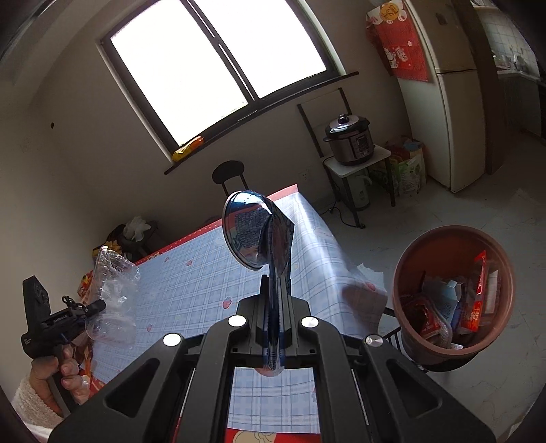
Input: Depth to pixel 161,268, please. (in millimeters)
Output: 720 mm, roughly.
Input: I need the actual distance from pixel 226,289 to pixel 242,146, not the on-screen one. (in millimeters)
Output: About 1137 mm.
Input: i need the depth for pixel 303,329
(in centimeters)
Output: Its depth is about 7.4 cm.
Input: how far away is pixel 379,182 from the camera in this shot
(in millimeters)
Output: Its depth is about 1423 mm.
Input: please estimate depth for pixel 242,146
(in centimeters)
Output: Estimated at 136.0 cm.
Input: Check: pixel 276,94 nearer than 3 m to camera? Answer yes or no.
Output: yes
